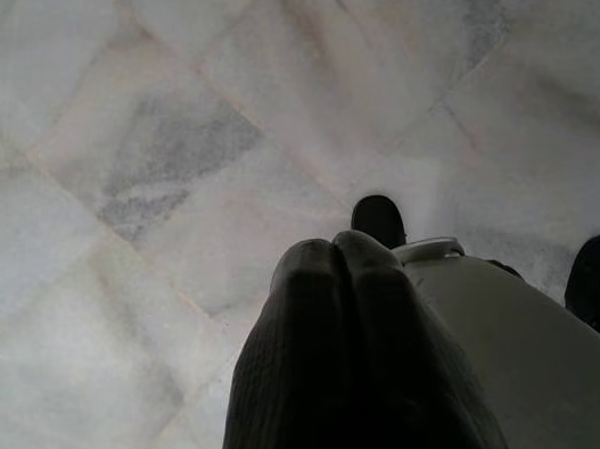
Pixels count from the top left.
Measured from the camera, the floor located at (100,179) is 66.4cm away.
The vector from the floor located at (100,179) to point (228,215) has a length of 19.4cm.
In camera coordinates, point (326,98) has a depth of 63.4cm.
